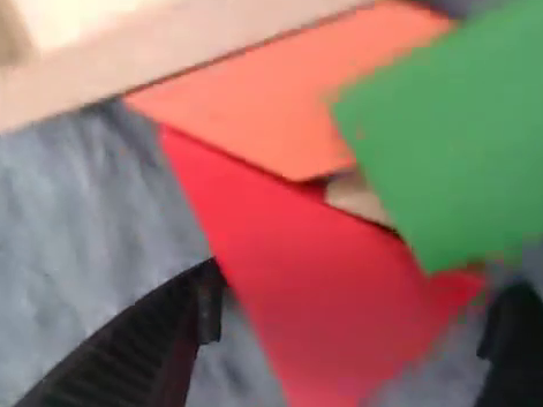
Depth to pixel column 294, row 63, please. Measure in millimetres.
82 millimetres
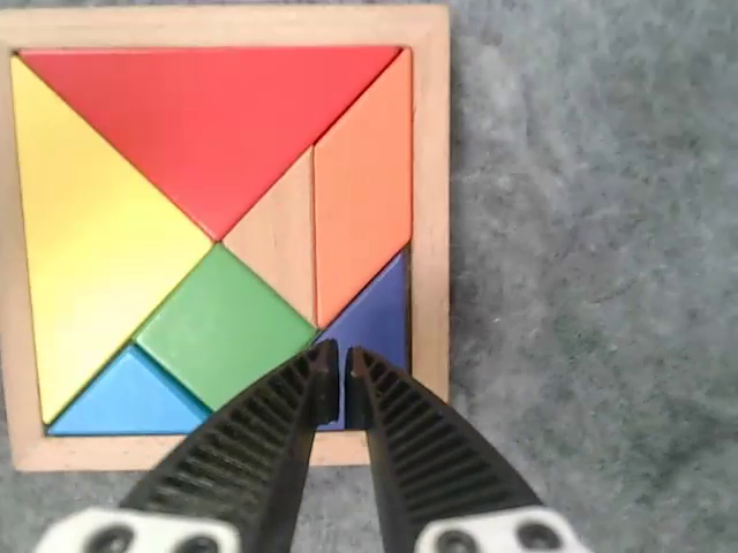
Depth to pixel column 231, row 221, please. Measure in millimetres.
140 millimetres
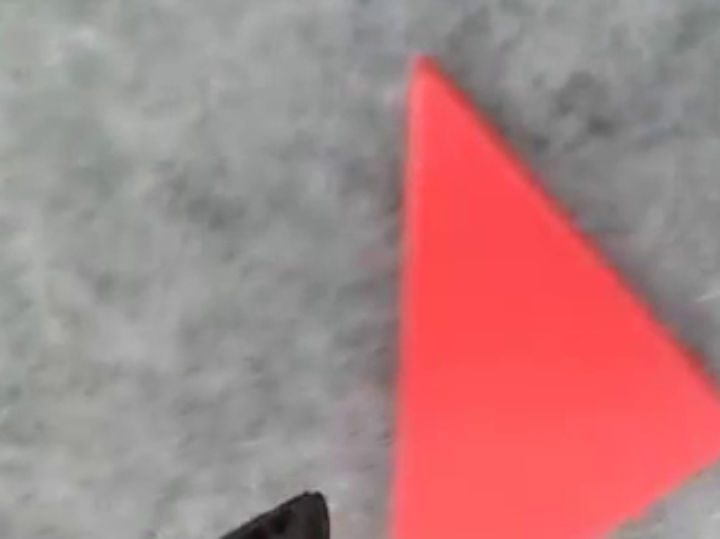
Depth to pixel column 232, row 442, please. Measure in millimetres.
155 millimetres
